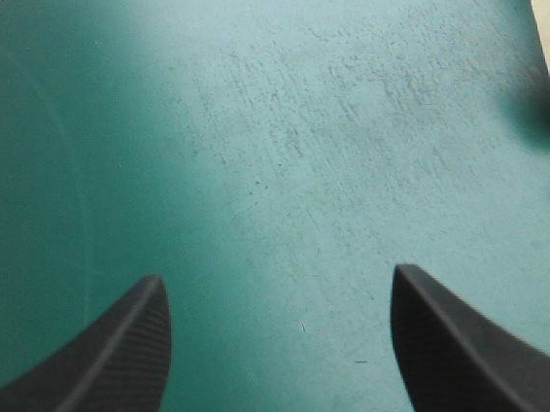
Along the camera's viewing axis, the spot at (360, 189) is 18 inches out.
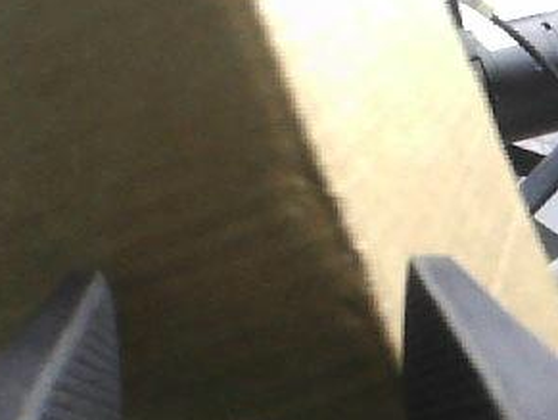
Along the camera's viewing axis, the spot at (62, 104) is 4 inches out.
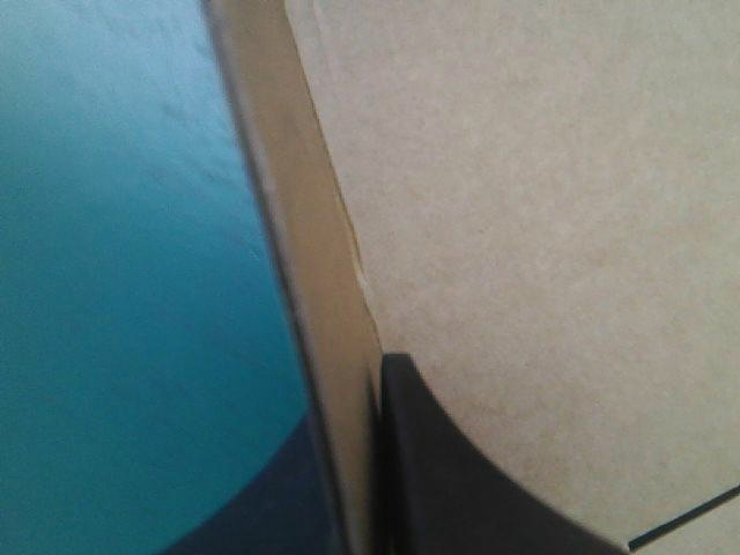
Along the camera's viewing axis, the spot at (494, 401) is 9 inches out.
